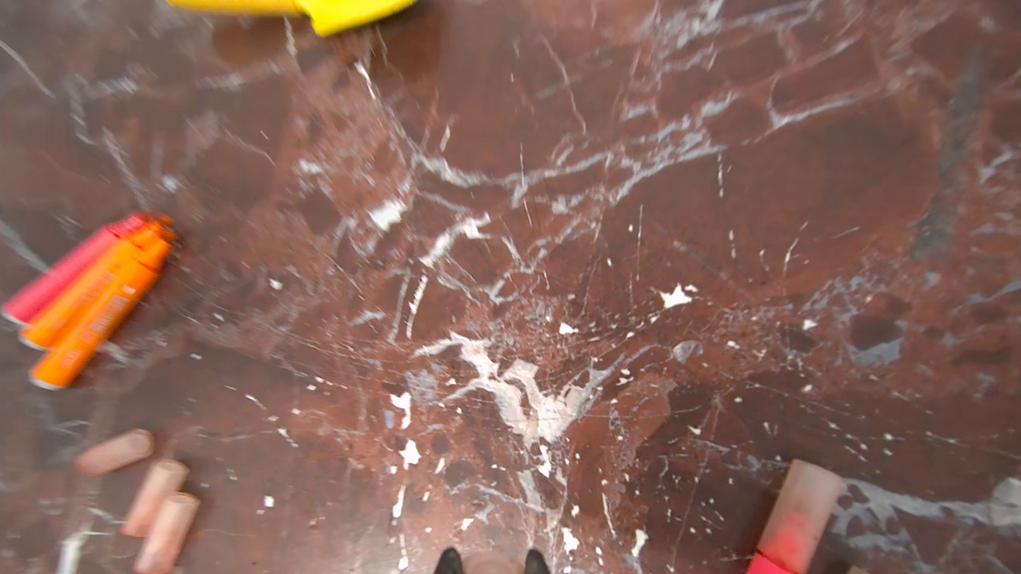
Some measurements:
* **Euclidean distance the pen cap @ 812,489 to the glossy yellow toy shovel @ 344,3 (m):** 0.342
* **farther from camera (the pen cap @ 812,489 vs the glossy yellow toy shovel @ 344,3):** glossy yellow toy shovel
* **the pen cap @ 812,489 overall length (m):** 0.036
